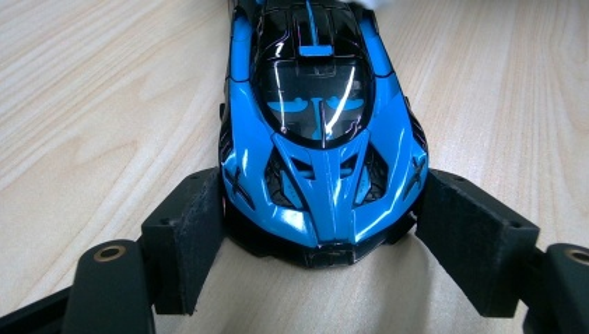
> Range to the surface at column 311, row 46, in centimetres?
9.4 centimetres
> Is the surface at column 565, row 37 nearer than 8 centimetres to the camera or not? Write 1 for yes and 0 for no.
0
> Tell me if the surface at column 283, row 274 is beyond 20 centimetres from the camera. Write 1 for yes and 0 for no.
0
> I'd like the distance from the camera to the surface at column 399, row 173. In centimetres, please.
8.2 centimetres
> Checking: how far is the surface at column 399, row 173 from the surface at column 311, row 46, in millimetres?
47 millimetres
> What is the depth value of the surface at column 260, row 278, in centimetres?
9.8 centimetres
